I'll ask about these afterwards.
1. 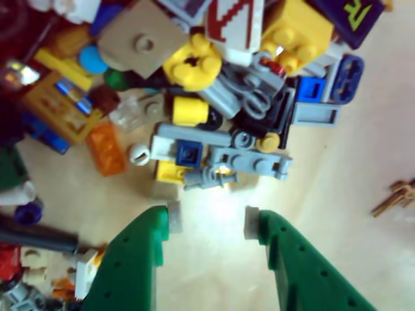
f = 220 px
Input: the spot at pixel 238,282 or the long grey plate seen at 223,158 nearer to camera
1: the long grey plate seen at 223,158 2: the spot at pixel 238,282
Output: 1: the long grey plate seen at 223,158
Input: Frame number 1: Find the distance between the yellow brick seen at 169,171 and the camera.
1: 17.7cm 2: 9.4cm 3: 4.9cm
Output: 2: 9.4cm
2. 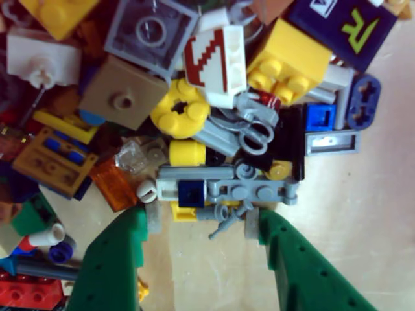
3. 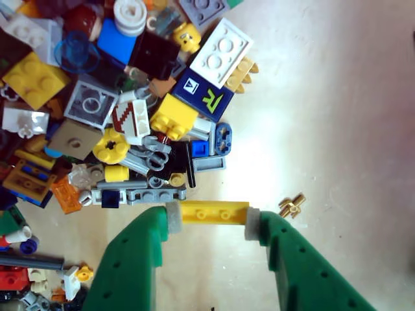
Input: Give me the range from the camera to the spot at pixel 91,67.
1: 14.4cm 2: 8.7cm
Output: 2: 8.7cm
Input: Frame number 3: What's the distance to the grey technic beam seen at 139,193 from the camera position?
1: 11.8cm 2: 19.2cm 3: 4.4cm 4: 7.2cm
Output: 1: 11.8cm
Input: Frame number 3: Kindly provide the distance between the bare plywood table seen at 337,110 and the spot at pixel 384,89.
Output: 2.3cm.
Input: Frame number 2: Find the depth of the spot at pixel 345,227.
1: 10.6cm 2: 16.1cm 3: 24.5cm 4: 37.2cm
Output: 1: 10.6cm
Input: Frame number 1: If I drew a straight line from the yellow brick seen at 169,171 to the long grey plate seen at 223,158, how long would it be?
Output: 2.3cm.
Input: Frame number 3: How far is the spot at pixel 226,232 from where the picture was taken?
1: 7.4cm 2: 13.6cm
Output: 2: 13.6cm
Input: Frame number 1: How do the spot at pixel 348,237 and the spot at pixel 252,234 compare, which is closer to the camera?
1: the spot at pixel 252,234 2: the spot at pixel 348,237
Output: 1: the spot at pixel 252,234
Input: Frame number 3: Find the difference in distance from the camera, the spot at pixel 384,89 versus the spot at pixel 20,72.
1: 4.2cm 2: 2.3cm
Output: 2: 2.3cm
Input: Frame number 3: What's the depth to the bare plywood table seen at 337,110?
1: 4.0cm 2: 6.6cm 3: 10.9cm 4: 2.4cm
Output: 3: 10.9cm
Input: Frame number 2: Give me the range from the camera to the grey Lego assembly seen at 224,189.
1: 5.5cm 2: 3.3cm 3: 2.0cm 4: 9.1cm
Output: 4: 9.1cm
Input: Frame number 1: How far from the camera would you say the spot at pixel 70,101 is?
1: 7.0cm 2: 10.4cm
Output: 1: 7.0cm
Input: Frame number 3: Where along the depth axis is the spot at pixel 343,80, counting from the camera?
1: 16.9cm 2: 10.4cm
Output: 2: 10.4cm
